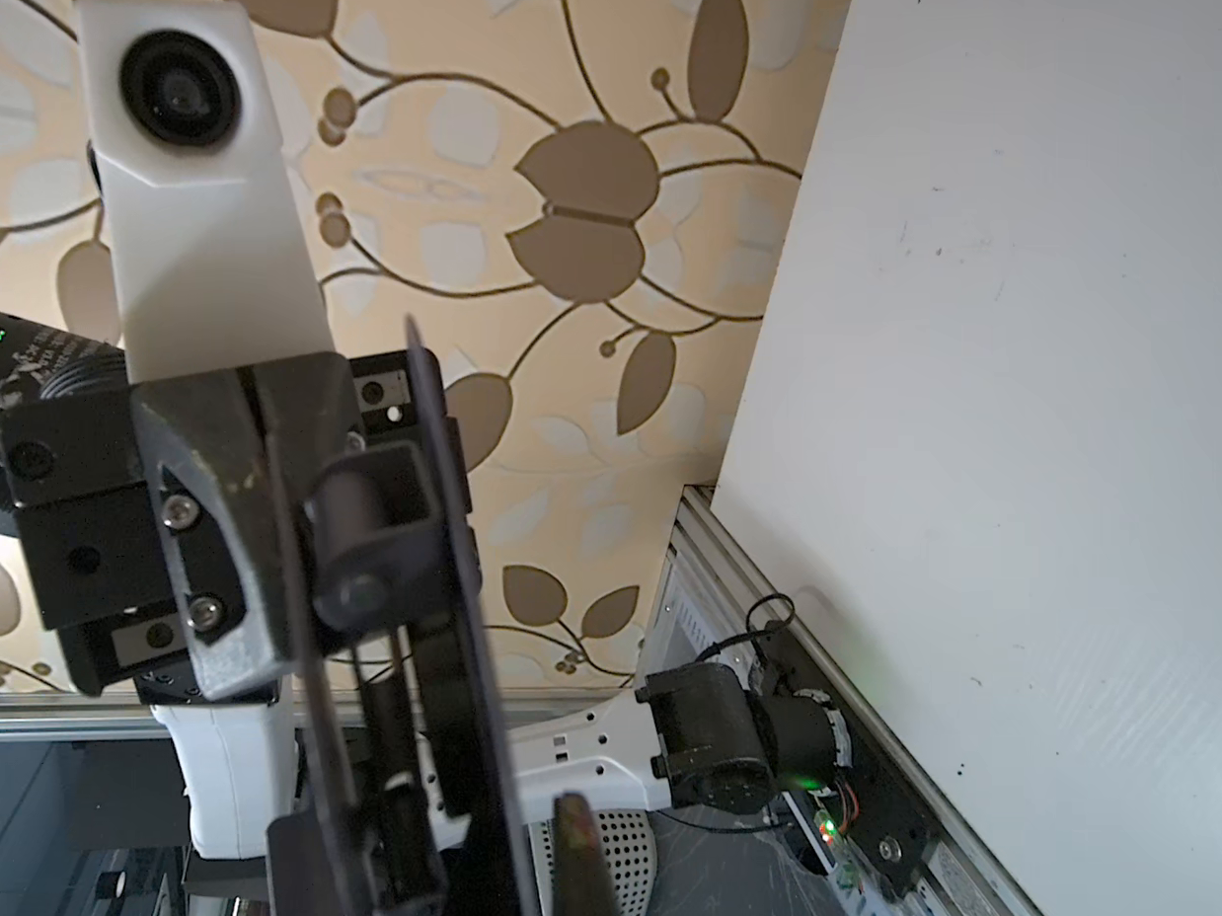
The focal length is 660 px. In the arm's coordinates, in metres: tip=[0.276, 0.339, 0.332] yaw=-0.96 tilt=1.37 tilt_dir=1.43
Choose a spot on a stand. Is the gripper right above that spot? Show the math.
Stand: at (392, 599)
Spot straight below the gripper: right of the picture
Error right in the picture ≈ 0.019 m (measured parallel to the ground, though from here the point appears left of the landing spot)
Error up in the picture ≈ 0.029 m
Picture right, in the arm's axes = (cos(yaw), sin(yaw)) = (cos(-0.96), sin(-0.96)) = (0.574, -0.819)
Picture up, in the arm's axes = (-sin(yaw), cos(yaw)) = (0.819, 0.574)
Move = error right × picture right + error up × picture up = 0.019 × (0.574, -0.819) + 0.029 × (0.819, 0.574) = (0.035, 0.001) m
Target = tip + move = (0.276, 0.339) + (0.035, 0.001) = (0.311, 0.340) m
Distance to move = √(0.035² + 0.001²) = 0.035 m
Lined up (within 0.02 m)? 0.035 ≥ 0.02, so no
